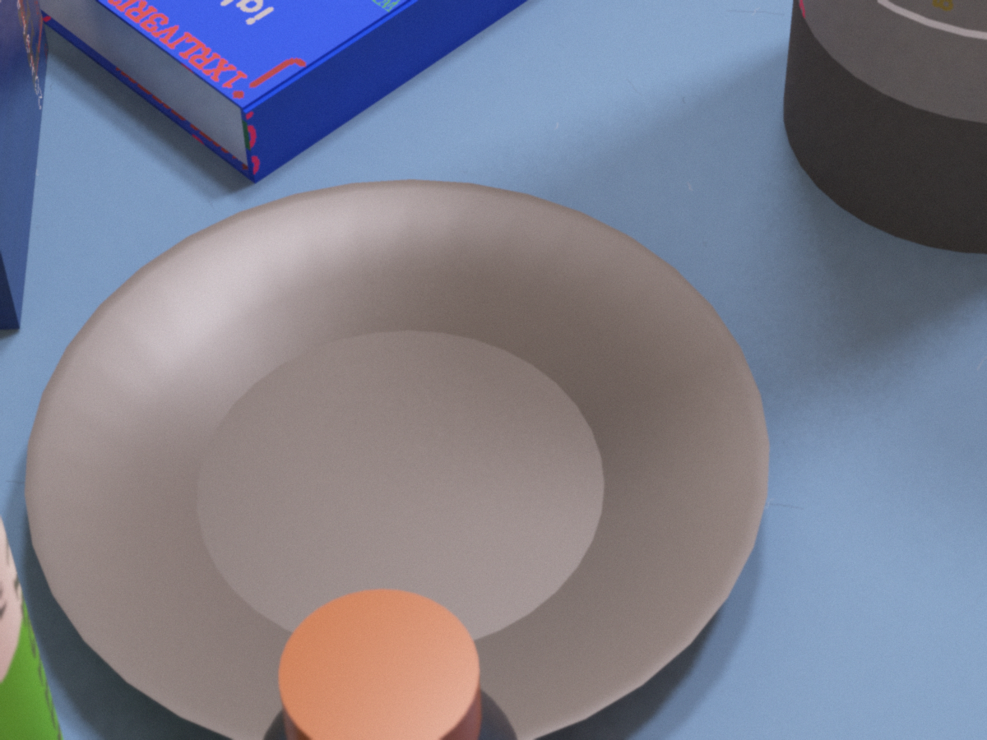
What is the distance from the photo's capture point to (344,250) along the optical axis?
0.54m

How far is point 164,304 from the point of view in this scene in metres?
0.53

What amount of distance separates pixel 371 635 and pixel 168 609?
0.374 ft

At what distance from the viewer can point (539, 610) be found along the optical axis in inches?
19.10

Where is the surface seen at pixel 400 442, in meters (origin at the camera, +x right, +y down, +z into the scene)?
(-0.019, 0.015, 0.514)

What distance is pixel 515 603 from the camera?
1.598 ft

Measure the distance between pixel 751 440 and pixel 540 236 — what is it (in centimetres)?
7.2

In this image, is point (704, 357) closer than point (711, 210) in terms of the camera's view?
Yes

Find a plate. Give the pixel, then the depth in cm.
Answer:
(398, 449), 51.3 cm

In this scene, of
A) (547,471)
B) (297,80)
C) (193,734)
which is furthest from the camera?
(297,80)

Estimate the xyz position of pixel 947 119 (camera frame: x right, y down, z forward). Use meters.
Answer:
(0.096, -0.053, 0.523)

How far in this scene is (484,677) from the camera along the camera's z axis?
18.42 inches

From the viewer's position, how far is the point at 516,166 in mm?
571

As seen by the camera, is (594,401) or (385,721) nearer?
(385,721)

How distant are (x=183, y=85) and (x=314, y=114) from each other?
0.103 ft

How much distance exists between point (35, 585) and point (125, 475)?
0.03 meters

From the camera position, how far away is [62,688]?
0.48 m

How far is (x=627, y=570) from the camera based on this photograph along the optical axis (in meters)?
0.48
